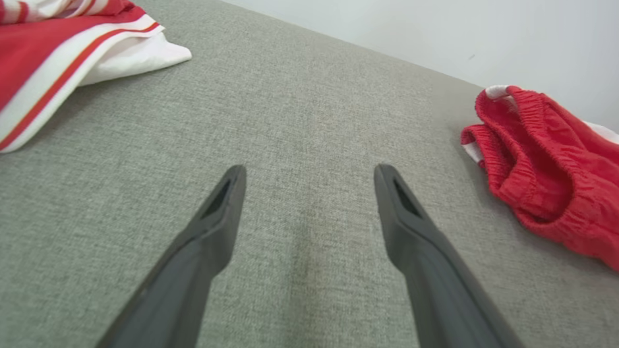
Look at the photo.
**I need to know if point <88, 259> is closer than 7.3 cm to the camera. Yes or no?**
No

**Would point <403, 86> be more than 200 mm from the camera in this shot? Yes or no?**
Yes

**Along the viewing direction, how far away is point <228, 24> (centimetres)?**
Point <228, 24> sits about 29.1 cm away.

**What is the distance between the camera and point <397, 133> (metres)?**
0.233 m, roughly.

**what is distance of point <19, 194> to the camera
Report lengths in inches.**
About 5.1 in.

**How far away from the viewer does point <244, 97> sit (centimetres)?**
Roughly 20.9 cm.

